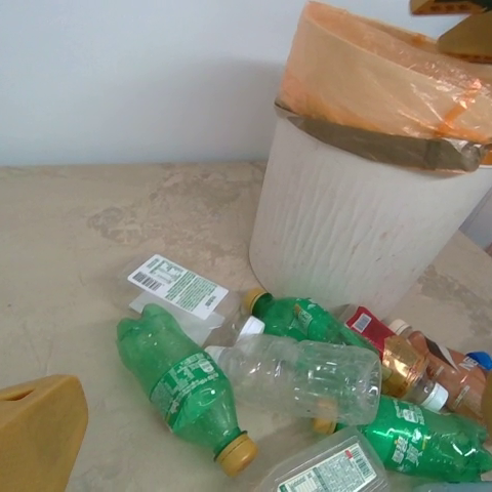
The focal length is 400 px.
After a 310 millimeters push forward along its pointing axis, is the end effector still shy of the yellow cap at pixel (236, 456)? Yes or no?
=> No.
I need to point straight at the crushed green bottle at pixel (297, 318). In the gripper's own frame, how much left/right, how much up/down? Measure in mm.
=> It's 19 millimeters right and 175 millimeters down in the gripper's frame.
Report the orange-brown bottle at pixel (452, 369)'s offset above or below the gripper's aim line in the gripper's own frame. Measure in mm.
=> In gripper coordinates, the vertical correction needed to align with the orange-brown bottle at pixel (452, 369) is 234 millimeters down.
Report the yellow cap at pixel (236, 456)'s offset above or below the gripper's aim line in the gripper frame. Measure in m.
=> The up/down move of the end effector in its own frame that lines it up with the yellow cap at pixel (236, 456) is 0.203 meters down.
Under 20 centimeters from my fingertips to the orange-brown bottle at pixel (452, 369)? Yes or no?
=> No.
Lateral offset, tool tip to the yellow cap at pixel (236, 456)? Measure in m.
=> Roughly 0.032 meters left.
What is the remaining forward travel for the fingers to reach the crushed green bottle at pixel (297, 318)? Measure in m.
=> Something like 0.264 meters.
